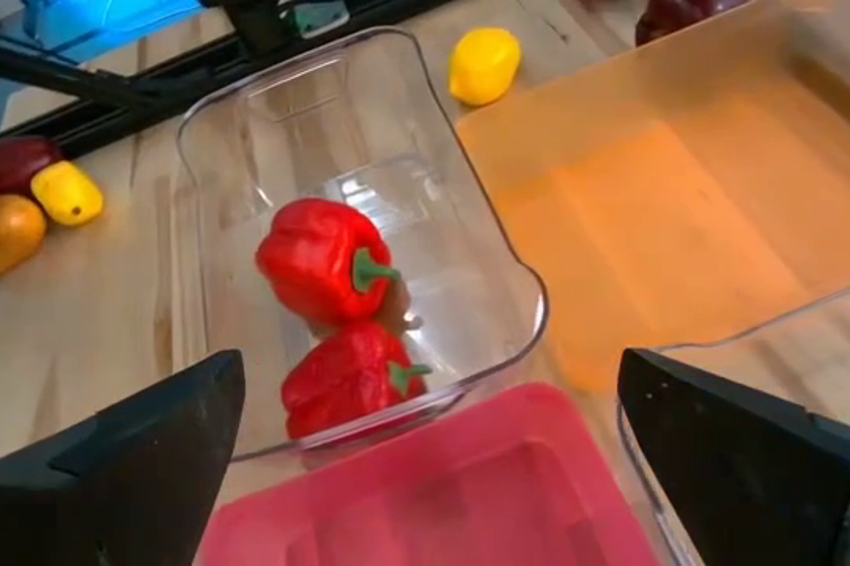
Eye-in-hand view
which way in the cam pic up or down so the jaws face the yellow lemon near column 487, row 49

up

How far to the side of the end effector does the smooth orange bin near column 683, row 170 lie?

185 millimetres right

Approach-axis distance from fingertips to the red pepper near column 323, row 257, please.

190 millimetres

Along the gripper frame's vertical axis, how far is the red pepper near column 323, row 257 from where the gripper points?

35 millimetres down

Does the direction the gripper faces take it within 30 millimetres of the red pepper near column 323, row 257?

no

